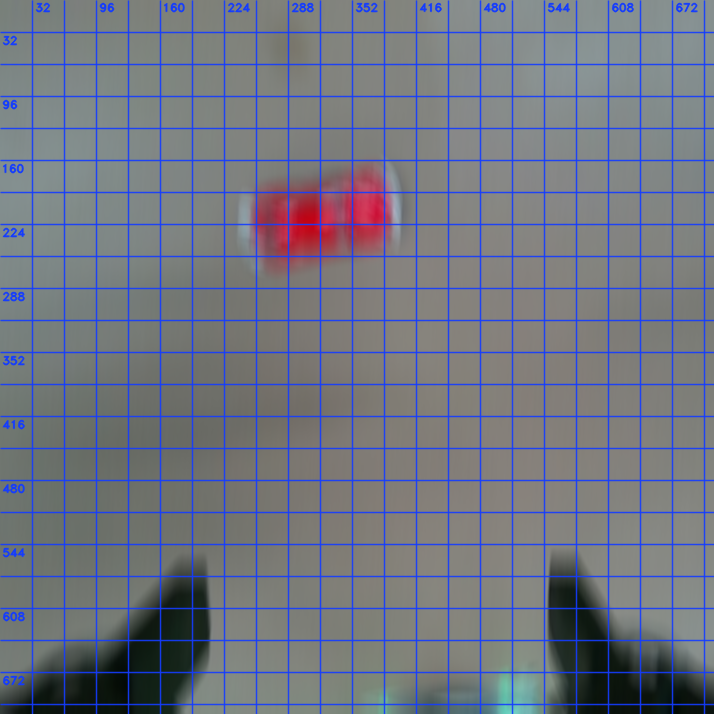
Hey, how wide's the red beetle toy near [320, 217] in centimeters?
4.2 cm.
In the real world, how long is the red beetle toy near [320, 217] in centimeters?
12.6 cm.
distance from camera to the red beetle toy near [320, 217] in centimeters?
42.0 cm.
